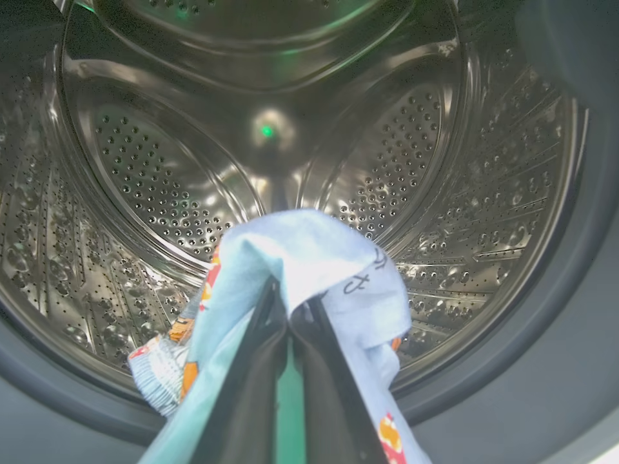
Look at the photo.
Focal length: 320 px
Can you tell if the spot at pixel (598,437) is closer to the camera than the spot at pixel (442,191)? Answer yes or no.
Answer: yes
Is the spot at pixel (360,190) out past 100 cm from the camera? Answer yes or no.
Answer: no
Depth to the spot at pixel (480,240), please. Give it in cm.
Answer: 37 cm
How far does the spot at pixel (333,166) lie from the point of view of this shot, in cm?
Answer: 42 cm
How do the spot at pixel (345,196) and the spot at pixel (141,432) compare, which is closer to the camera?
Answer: the spot at pixel (141,432)
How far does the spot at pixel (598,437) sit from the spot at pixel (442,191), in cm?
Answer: 34 cm
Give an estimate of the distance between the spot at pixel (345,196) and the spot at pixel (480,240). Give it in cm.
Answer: 17 cm
